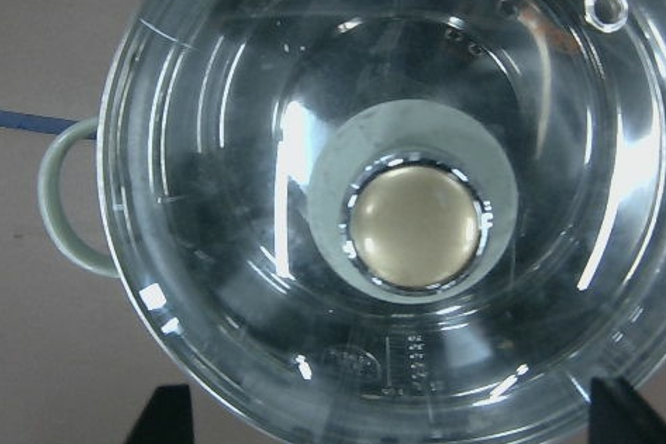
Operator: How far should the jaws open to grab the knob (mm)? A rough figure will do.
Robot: 38 millimetres.
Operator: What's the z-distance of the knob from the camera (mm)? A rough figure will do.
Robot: 191 millimetres.
